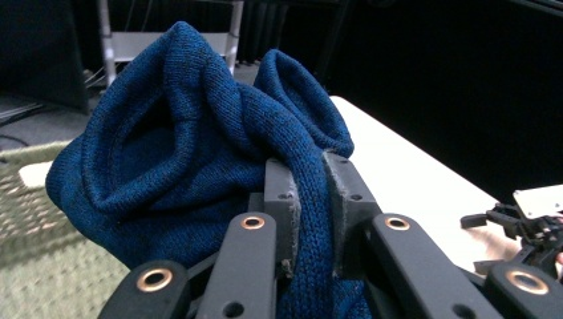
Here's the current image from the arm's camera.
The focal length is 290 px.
Q: what is distance of the point at (x=483, y=57) to the camera
Answer in centimetres. No need to be exact. Just the number.
A: 120
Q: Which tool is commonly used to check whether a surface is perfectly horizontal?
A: A spirit level.
Q: For my depth test, please say which of the point at (x=29, y=153) and the point at (x=231, y=44) is the farther object.
A: point at (x=231, y=44)
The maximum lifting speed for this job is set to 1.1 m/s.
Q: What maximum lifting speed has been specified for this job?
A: The specified maximum lifting speed is 1.1 m/s.
Q: How far is the blue knit at (x=199, y=133) from where the picture was taken (centimetres)? No need to be exact. Just the number.
A: 11
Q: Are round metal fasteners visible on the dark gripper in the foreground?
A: Yes, they are.
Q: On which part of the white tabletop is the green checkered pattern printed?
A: None; the tabletop is plain white.
Q: How far from the point at (x=231, y=44) is the blue knit at (x=199, y=133) (centimetres)? No need to be exact. Just the number.
A: 193
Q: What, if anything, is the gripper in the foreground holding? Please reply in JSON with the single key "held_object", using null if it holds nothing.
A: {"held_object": "blue knitted fabric"}
